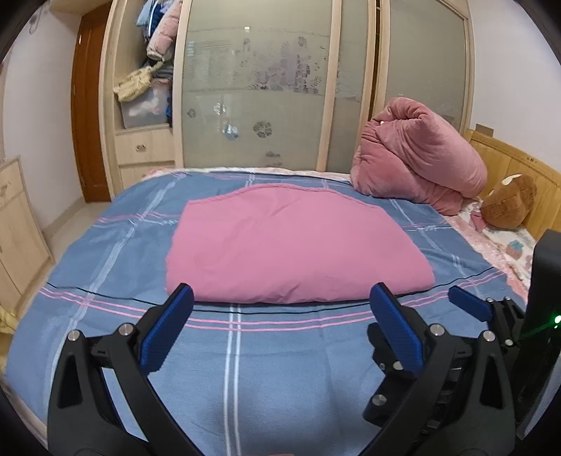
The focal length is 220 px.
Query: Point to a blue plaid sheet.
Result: (105, 267)
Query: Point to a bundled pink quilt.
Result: (417, 165)
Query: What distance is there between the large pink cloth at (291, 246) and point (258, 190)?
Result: roughly 214 mm
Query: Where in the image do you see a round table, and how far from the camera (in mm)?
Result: I can't spot any round table.
